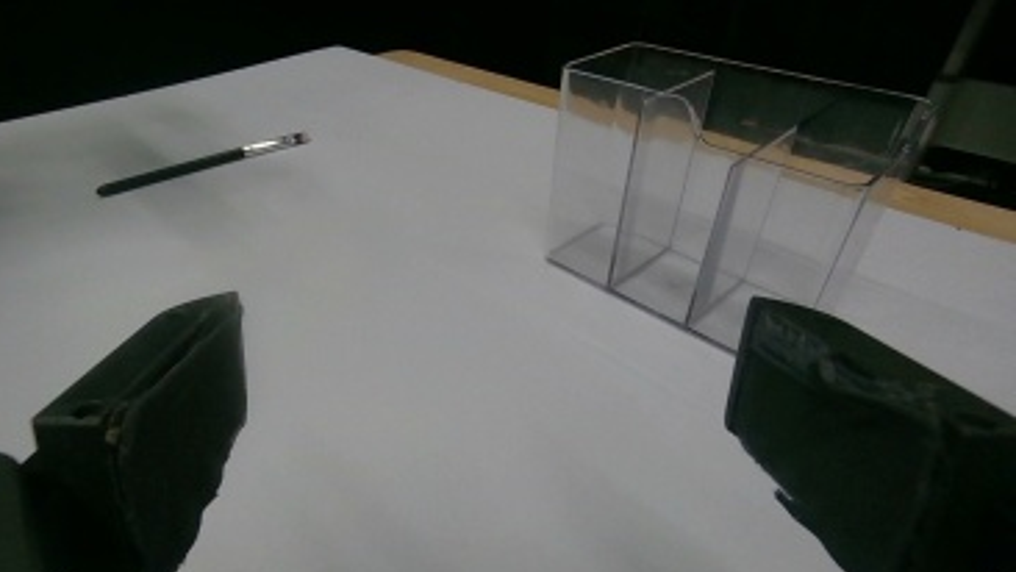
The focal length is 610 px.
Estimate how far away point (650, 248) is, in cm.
27.0
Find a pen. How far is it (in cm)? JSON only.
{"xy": [270, 145], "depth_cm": 44.7}
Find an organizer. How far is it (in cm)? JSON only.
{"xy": [731, 162], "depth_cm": 22.5}
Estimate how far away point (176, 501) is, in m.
0.072
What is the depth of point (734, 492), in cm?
20.4
